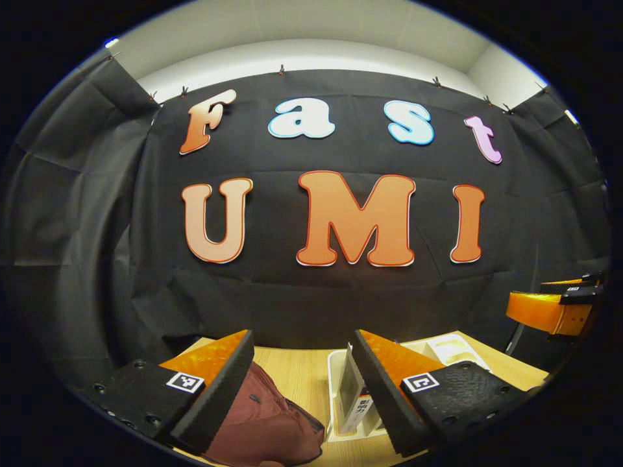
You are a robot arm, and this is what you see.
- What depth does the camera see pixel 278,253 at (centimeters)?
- 65.4 centimeters
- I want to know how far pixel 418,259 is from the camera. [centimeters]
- 64.4 centimeters
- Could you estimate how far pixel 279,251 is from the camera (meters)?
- 0.654 meters
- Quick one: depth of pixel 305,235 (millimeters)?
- 648 millimeters
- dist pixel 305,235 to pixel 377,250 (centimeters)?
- 23.3 centimeters
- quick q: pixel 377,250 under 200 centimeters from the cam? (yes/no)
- yes
